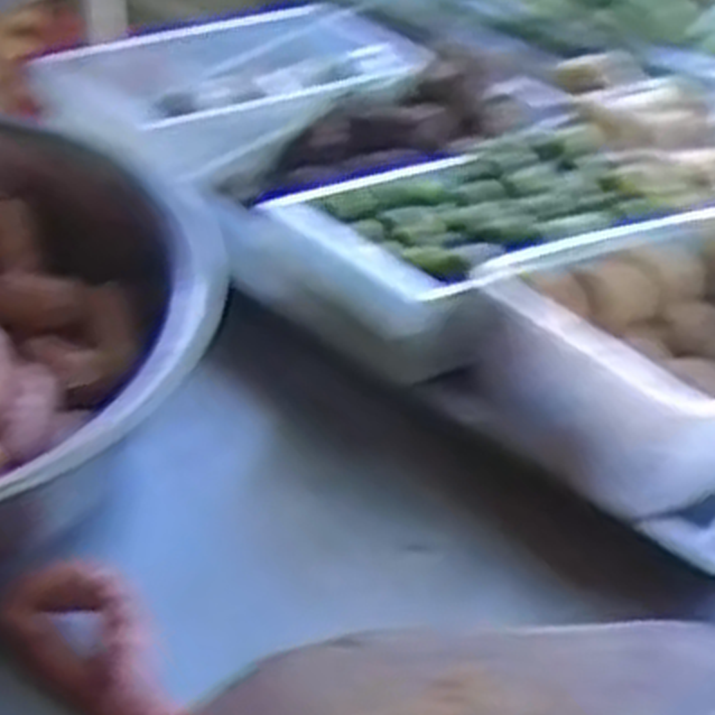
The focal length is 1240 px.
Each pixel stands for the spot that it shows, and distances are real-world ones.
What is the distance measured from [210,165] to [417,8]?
322 mm

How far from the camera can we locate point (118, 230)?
74.1 cm

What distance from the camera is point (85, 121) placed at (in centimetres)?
91.4

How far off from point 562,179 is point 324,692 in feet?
1.411

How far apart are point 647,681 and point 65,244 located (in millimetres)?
452

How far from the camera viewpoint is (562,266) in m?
0.715

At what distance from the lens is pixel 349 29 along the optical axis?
106.9 cm

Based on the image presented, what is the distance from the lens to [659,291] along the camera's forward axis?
2.473 feet

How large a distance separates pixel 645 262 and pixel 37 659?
41.4 cm

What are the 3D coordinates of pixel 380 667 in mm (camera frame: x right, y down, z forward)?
(9, 129, 516)

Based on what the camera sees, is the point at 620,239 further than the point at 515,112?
No

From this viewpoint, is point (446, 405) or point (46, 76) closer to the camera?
point (446, 405)

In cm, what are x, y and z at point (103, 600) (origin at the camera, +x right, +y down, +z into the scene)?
(-12.6, 12.1, 59.9)

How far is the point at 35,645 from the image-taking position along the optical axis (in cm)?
60.2

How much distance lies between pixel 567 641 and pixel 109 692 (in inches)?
8.21

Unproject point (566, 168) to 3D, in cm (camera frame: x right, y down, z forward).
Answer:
(13.2, -12.1, 83.9)

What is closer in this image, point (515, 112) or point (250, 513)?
point (250, 513)

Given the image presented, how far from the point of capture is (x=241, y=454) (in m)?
0.726

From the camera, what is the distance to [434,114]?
35.40 inches

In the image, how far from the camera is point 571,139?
2.852ft

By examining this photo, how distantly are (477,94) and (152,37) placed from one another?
0.240 metres
